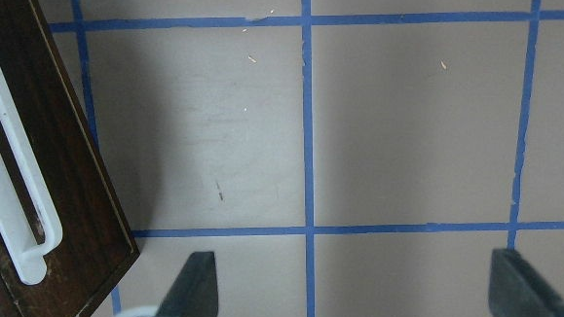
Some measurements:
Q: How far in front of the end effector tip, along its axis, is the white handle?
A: Projected onto the approach axis, the distance from the fingertips to the white handle comes to 17.2 cm.
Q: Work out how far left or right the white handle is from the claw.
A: The TCP must translate sideways to align with the white handle, by 24.0 cm to the left.
